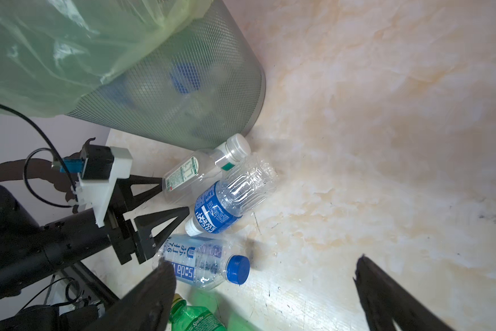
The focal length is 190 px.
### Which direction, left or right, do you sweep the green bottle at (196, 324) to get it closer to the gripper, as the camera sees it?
right

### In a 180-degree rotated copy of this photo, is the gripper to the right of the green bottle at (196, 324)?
no

